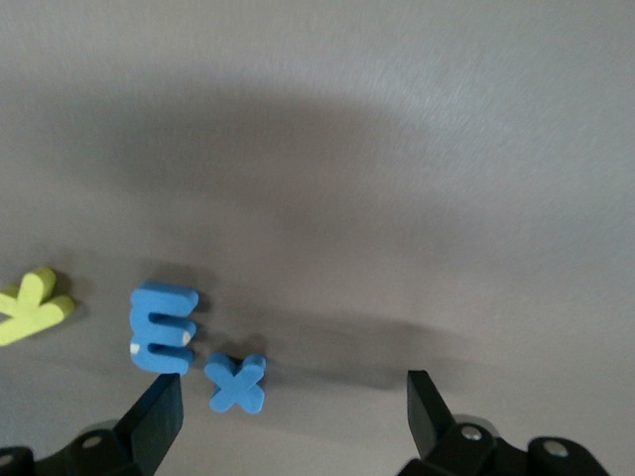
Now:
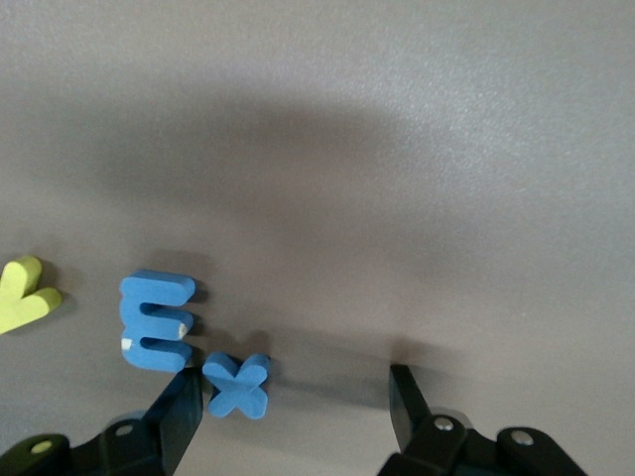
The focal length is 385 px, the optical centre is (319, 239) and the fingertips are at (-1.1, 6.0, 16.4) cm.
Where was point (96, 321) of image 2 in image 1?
[107, 326]
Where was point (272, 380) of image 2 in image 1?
[269, 377]
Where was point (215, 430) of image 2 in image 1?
[219, 421]
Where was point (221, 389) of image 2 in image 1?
[222, 386]
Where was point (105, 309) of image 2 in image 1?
[115, 316]
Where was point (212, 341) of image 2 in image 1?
[215, 344]
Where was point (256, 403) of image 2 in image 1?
[254, 399]
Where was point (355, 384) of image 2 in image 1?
[359, 368]
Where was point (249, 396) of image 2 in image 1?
[247, 392]
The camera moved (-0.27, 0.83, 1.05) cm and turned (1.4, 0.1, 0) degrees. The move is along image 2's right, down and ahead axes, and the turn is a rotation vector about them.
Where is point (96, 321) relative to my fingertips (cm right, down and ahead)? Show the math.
In image 1: (107, 326)
Lens distortion: small
With the camera's turn undone = (107, 326) rotated by (-1.4, -0.1, 0) degrees = (105, 336)
Parallax in y = 336 - 321 = 15 px
Pixels from centre = 336 - 239 = 97 px
Depth = (focal length * move down - pixels from centre * move ahead) / parallax = (385 * 0.83 - 97 * 1.05) / 15 = (319.55 - 101.85) / 15 = 217.7 / 15 = 14.5 cm
Right of the camera = (x - centre x) * depth / focal length = (96 - 319) * 14.5 / 385 = -8.4 cm
Down from the camera = (y - centre y) * depth / focal length = (321 - 239) * 14.5 / 385 = 3.1 cm
Offset = (right, down, depth) - fingertips = (-8.4, 3.1, 14.5) - (-1.1, 6.0, 16.4) = (-7.3, -2.9, -1.9) cm
Between the fingers? no
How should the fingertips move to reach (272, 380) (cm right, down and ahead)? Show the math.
In image 1: (269, 377)
Lens distortion: small
With the camera's turn undone = (269, 377) rotated by (-1.4, -0.1, 0) degrees = (268, 388)
Parallax in y = 388 - 380 = 8 px, too small to triangulate
Estimated depth ≈ 15.0 cm
Right of the camera = (x - centre x) * depth / focal length = (272 - 319) * 15.0 / 385 = -1.8 cm
Down from the camera = (y - centre y) * depth / focal length = (380 - 239) * 15.0 / 385 = 5.5 cm
Offset = (right, down, depth) - fingertips = (-1.8, 5.5, 15.0) - (-1.1, 6.0, 16.4) = (-0.7, -0.5, -1.4) cm
Between the fingers? yes
